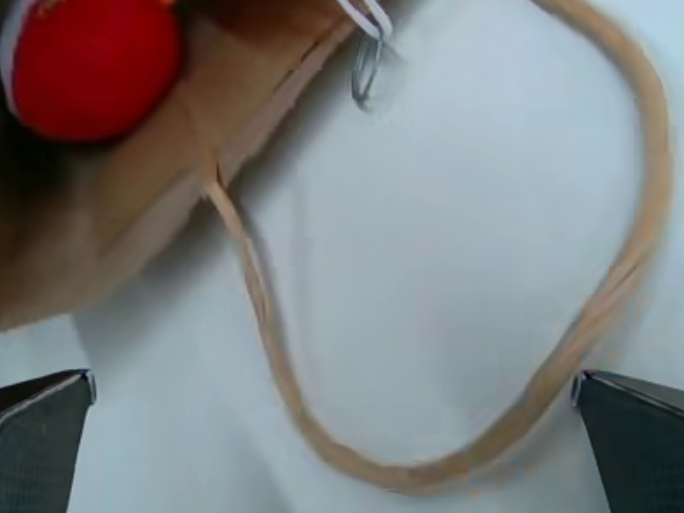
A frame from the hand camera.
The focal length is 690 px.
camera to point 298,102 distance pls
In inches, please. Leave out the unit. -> 6.8
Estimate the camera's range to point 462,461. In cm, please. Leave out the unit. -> 11.4
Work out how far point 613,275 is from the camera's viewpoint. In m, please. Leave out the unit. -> 0.107
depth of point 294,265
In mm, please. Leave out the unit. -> 157
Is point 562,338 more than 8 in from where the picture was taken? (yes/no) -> No.
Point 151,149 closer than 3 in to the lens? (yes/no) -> No.
